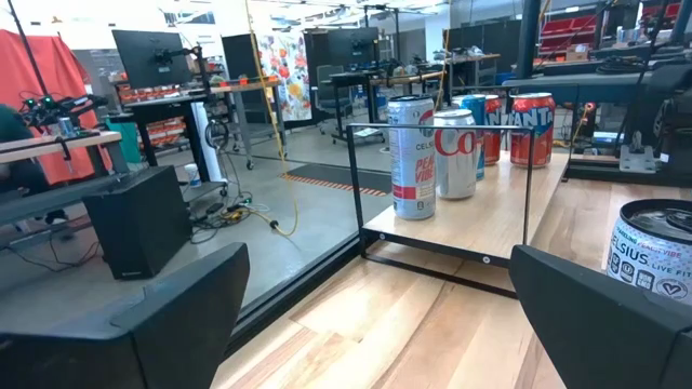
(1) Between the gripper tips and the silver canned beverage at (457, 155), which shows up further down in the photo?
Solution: The gripper tips are further down in the photo.
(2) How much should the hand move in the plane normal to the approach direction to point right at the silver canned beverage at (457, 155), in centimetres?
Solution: The gripper should go 13.7 centimetres right and 5.2 centimetres down.
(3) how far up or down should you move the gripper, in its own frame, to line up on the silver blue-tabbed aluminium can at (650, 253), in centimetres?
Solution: Move 6.6 centimetres down.
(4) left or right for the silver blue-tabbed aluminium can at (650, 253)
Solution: My answer: right.
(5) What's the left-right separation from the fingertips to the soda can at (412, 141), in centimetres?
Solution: It comes to 6.5 centimetres right.
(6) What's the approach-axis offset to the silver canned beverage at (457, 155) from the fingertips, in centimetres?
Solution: Roughly 37.3 centimetres.
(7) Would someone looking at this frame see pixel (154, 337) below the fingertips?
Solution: Yes.
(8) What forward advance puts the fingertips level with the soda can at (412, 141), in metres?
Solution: 0.324 metres forward.
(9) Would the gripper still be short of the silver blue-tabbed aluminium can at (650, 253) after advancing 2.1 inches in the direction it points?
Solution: Yes.
